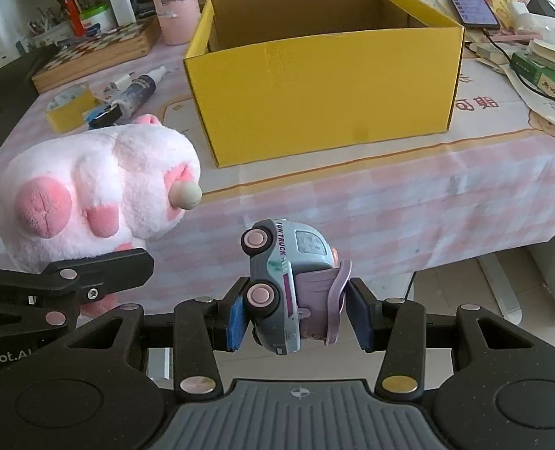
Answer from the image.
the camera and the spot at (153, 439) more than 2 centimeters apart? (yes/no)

yes

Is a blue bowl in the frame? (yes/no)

no

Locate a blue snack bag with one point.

not found

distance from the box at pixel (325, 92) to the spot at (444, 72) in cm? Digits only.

11.6

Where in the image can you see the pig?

(95, 193)

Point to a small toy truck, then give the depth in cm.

(288, 289), 12.4 centimeters

